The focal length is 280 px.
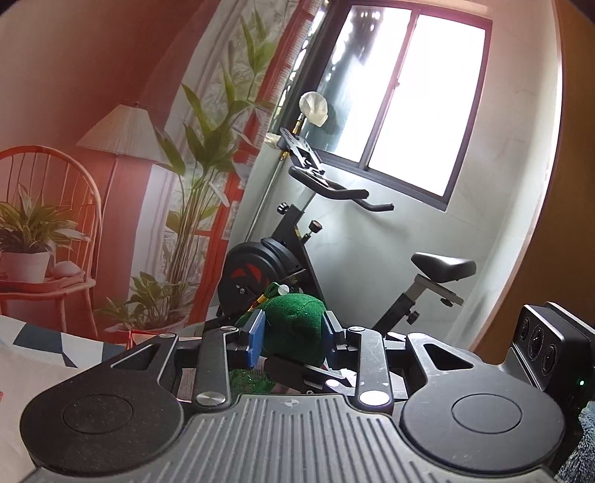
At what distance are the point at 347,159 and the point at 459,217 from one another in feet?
2.339

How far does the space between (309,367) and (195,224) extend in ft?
2.610

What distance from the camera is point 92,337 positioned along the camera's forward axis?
0.684 m

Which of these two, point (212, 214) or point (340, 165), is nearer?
point (212, 214)

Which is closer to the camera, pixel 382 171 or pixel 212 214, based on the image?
pixel 212 214

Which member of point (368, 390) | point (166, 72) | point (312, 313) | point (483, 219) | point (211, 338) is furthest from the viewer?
point (483, 219)

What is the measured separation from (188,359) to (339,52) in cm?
203.8

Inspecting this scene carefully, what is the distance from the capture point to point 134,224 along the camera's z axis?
2.259 feet

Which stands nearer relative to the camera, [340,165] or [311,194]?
[311,194]

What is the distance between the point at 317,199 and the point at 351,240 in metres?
0.289

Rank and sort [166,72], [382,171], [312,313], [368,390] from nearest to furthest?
[368,390] < [312,313] < [166,72] < [382,171]

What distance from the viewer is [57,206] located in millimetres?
477

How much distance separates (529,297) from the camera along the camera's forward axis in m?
0.483

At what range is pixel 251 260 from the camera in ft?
4.242

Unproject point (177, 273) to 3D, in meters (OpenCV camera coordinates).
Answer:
(-0.390, 0.077, 0.886)

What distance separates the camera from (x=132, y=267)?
73.5 cm

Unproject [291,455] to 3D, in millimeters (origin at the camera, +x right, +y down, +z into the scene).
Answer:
(0, 39, 43)

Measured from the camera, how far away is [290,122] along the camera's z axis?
1581 millimetres

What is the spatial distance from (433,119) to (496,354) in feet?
4.042

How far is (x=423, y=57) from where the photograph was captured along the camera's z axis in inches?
47.87

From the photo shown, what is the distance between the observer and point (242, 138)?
2.811 feet

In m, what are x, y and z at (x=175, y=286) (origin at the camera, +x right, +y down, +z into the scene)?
(-0.405, 0.122, 0.900)

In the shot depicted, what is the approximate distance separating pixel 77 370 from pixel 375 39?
83.77 inches
